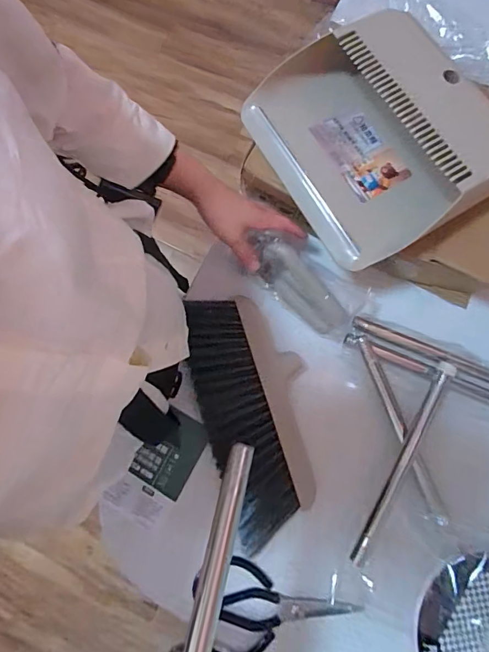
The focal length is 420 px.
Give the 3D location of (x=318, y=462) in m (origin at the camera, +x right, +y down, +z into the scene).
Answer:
(0.090, 0.158, 0.585)

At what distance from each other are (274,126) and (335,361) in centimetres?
31.7

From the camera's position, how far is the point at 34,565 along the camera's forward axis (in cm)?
125.2

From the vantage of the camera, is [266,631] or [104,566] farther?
[104,566]

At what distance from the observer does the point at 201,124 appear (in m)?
1.309

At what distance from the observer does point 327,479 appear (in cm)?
58.0

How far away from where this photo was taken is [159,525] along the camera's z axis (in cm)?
58.9

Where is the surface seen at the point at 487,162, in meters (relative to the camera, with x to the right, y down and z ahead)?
(0.257, -0.179, 0.437)

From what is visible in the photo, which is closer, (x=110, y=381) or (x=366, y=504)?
(x=110, y=381)

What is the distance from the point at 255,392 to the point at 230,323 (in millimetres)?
91

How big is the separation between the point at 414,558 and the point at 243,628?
213 millimetres

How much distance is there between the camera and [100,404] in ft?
0.948

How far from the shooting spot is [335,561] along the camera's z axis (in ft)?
1.868

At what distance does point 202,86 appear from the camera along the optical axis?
1.311 meters

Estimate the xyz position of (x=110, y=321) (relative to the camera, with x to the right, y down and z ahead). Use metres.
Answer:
(-0.089, -0.007, 0.279)

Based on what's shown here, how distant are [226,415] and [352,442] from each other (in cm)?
16.2

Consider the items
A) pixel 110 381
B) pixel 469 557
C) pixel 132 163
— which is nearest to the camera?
pixel 110 381

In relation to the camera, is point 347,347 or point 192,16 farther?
point 192,16

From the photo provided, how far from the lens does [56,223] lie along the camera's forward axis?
0.210 m

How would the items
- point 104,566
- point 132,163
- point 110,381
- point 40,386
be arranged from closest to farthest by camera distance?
point 40,386
point 110,381
point 132,163
point 104,566

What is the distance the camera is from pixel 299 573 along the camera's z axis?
0.577m

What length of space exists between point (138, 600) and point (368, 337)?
104.2 cm

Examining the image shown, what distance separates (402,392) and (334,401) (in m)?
0.095
